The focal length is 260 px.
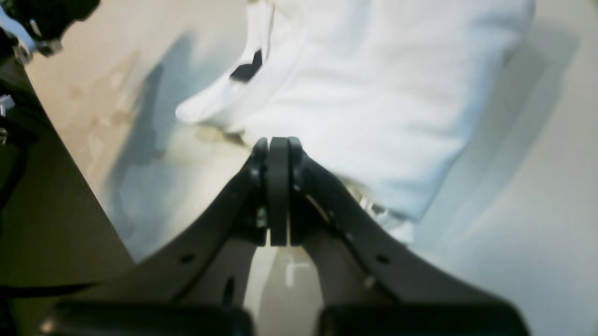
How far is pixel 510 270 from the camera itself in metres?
0.145

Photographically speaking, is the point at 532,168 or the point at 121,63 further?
the point at 121,63

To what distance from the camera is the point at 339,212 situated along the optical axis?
2.93 inches

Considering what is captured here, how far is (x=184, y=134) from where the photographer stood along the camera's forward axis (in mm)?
263

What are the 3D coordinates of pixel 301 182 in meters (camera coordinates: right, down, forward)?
(0.001, 0.005, 0.089)

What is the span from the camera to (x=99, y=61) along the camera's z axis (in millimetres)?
351

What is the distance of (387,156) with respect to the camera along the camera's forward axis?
155mm

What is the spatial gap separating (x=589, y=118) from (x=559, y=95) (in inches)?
0.82

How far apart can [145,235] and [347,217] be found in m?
0.241

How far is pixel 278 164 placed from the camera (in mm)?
92

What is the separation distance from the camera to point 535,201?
15.0 centimetres

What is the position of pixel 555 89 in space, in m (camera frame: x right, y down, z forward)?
(0.165, -0.050, 0.161)

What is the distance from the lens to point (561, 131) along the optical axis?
0.155m

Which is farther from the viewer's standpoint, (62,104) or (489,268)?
(62,104)

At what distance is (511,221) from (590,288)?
4.6 cm

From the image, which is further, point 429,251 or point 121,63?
point 121,63

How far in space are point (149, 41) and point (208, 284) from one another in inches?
14.51
